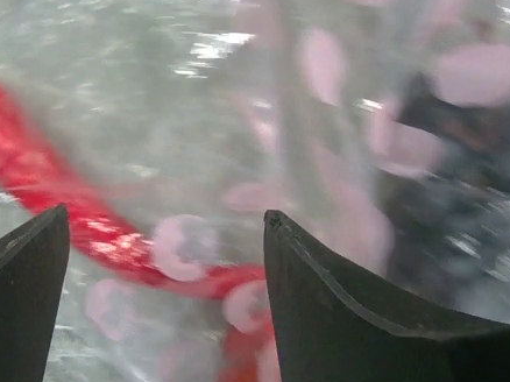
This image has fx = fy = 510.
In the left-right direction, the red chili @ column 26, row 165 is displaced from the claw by 5 cm to the left.
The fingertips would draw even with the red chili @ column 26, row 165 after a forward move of 4 cm.
